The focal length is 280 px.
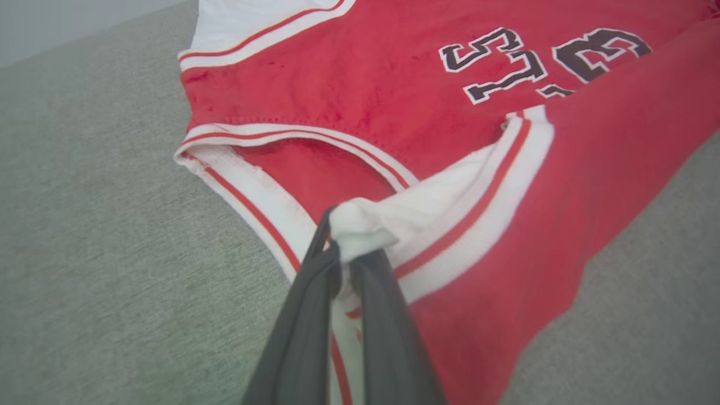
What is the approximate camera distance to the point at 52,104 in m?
0.19

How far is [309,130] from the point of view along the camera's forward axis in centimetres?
14.7

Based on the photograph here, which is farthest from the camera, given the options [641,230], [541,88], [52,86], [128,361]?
[52,86]

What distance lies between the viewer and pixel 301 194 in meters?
0.14

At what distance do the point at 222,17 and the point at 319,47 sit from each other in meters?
0.10

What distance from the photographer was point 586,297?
118mm

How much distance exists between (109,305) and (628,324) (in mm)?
226

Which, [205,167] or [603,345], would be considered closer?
[603,345]

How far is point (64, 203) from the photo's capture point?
0.14 metres

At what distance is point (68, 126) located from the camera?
0.568 ft

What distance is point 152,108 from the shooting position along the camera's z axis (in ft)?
0.57

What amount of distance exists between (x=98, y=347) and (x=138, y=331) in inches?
0.67

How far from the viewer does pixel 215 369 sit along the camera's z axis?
0.337 feet

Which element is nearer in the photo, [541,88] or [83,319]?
[83,319]

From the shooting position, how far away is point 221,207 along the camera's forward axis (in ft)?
0.44

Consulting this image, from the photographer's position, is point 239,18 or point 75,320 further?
point 239,18

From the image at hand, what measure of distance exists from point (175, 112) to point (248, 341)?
0.15 metres

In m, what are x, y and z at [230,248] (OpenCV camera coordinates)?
(-0.058, 0.025, 0.125)

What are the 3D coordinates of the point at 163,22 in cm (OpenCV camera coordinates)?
(-17.7, -15.5, 24.3)

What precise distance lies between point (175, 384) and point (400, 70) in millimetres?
196

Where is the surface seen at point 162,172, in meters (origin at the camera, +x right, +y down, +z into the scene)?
(-0.106, -0.011, 0.148)

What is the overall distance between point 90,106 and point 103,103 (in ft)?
0.03

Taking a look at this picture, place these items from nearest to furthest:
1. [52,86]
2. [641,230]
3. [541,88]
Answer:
1. [641,230]
2. [541,88]
3. [52,86]
